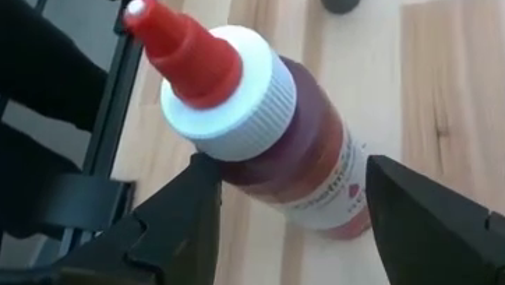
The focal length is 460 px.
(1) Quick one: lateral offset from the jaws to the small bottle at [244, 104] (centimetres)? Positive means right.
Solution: -1.2
